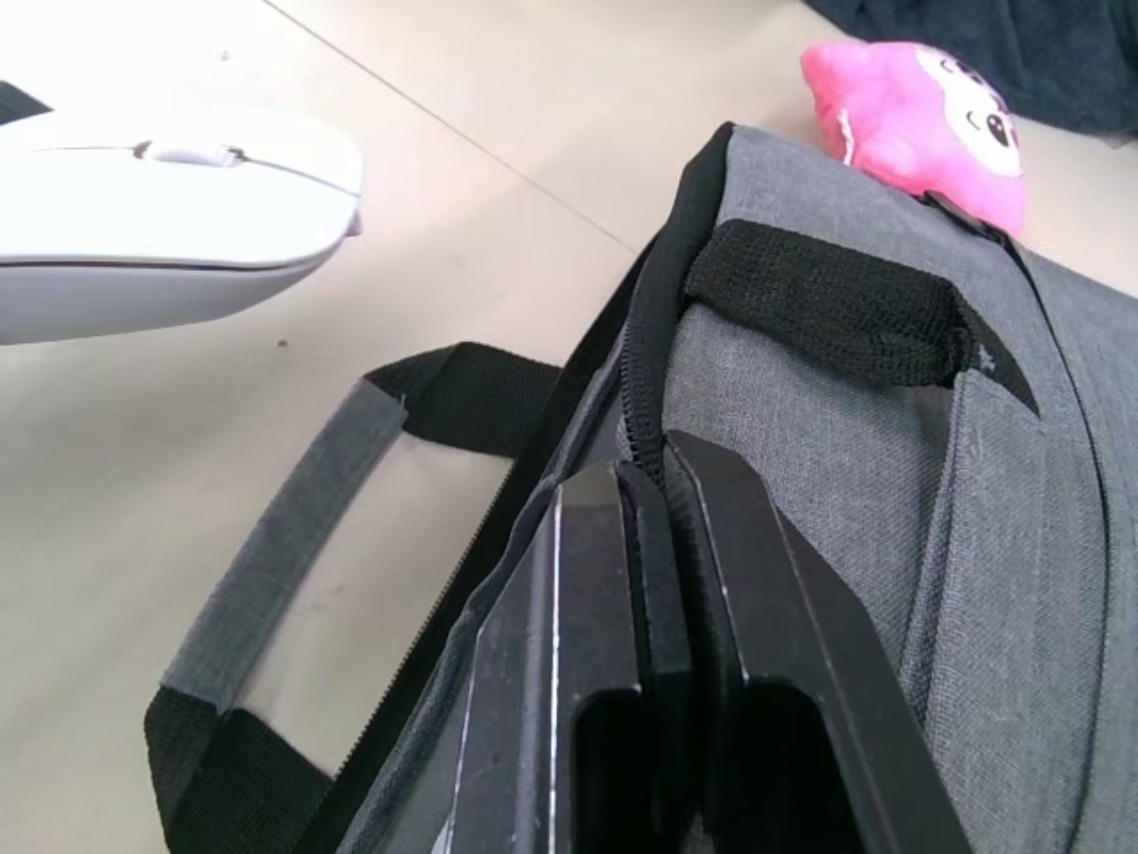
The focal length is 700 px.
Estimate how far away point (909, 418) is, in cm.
12.1
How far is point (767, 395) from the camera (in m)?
0.119
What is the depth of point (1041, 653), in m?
0.101
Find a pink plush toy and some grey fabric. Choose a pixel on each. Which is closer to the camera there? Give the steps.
Pink plush toy: pixel (907, 114), depth ≈ 25.8 cm
Grey fabric: pixel (226, 639), depth ≈ 17.3 cm
Depths: 17.3 < 25.8
Closer: grey fabric
